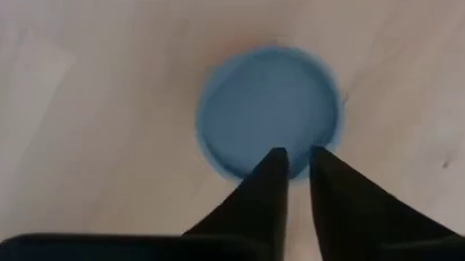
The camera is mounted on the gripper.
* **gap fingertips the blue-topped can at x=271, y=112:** 4.9 cm.
